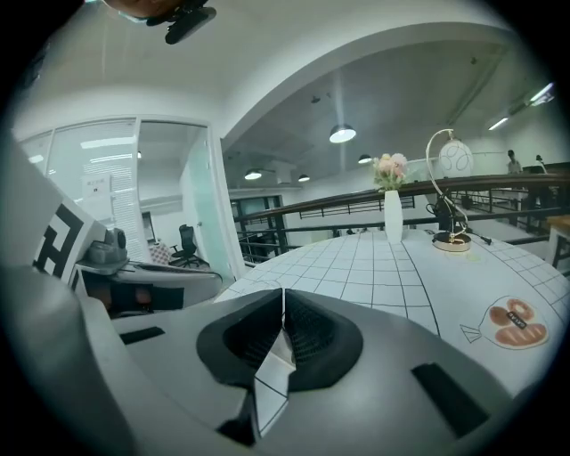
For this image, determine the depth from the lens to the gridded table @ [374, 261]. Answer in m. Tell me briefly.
Depth: 0.364 m.
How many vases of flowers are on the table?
There is one vase of flowers on the table.
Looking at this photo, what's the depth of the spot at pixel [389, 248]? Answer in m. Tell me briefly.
0.411 m, roughly.
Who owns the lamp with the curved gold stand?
Can't tell from the photo.
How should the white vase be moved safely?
Grip its body gently and keep it upright.
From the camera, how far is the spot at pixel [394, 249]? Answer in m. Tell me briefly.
0.394 m.
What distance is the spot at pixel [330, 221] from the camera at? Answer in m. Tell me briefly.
Estimated at 5.235 m.
